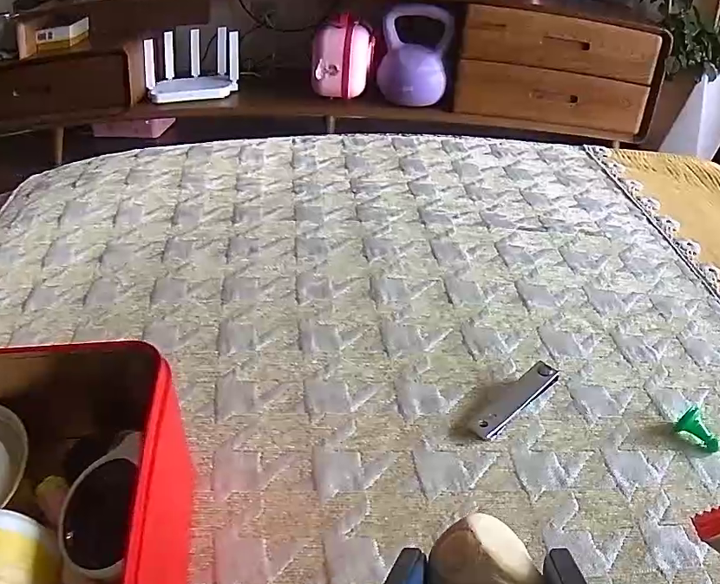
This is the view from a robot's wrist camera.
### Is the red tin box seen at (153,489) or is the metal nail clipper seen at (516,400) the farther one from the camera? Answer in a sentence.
That would be the metal nail clipper.

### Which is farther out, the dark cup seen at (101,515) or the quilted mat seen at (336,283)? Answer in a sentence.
The quilted mat is farther.

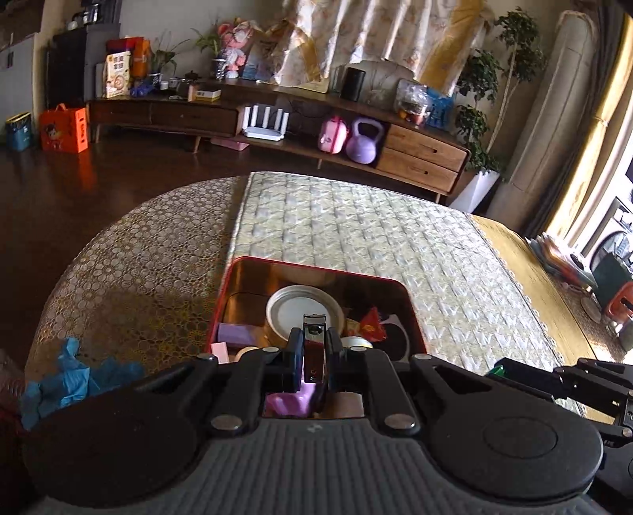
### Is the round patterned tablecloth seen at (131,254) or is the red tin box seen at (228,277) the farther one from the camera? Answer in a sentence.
That would be the round patterned tablecloth.

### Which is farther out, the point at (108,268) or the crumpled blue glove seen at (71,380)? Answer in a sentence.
The point at (108,268) is farther.

